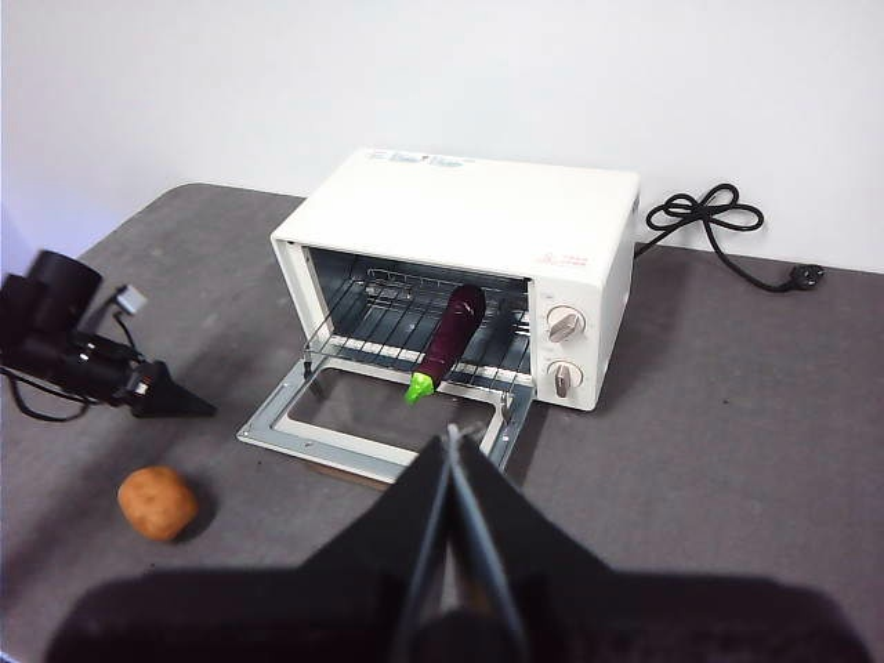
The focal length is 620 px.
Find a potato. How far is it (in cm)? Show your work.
Pixel: (158, 503)
Endpoints: (129, 475), (183, 528)
Size in pixels = √((183 - 129)² + (528 - 475)²) = 76 px
Actual size ≈ 7.9 cm
Distance from the camera = focal length × actual size / size in pixels = 620 × 7.9 / 76 = 64.4 cm
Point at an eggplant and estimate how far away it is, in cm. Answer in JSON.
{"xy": [464, 310], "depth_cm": 67.9}
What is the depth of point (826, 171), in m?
0.778
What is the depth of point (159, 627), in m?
0.052
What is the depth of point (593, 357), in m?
0.622
